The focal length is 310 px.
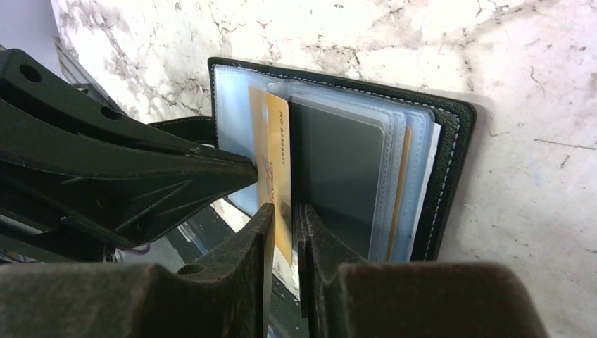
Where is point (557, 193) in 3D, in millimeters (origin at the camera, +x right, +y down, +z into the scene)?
(74, 7, 87)

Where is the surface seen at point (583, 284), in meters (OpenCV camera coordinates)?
(0.083, 0.033, 0.088)

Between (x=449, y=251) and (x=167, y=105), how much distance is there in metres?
0.251

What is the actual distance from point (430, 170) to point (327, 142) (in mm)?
45

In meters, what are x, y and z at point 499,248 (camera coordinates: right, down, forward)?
(0.067, 0.026, 0.102)

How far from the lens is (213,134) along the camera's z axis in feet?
0.681

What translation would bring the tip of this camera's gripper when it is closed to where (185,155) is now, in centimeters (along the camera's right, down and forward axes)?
(-5.4, -2.6, 1.0)

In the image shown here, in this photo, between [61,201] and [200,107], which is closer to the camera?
[61,201]

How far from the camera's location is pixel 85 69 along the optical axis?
459 millimetres

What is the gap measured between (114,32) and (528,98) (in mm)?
371

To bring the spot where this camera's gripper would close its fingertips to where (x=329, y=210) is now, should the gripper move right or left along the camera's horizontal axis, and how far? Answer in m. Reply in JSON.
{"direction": "right", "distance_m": 0.020}

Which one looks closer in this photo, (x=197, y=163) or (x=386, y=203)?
(x=386, y=203)

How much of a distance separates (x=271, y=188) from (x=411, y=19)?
4.14 inches

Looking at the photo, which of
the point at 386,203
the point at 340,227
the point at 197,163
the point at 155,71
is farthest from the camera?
the point at 155,71

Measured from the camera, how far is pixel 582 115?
0.078 metres

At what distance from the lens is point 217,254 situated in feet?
0.275

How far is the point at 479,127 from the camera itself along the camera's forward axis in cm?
9.6

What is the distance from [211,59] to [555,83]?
0.565 ft

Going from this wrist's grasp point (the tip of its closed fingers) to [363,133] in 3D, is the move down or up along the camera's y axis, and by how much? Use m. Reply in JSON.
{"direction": "up", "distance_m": 0.033}

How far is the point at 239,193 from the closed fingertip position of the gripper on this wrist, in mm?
73

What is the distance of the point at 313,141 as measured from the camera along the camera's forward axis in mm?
137

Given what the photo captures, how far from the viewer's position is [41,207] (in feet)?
0.408

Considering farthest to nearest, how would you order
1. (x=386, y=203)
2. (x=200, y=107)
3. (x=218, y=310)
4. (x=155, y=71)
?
(x=155, y=71), (x=200, y=107), (x=386, y=203), (x=218, y=310)

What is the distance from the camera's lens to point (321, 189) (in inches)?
5.56

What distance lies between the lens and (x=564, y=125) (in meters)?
0.081

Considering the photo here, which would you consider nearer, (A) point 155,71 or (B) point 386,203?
(B) point 386,203

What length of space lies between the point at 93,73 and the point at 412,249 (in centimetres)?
49.0
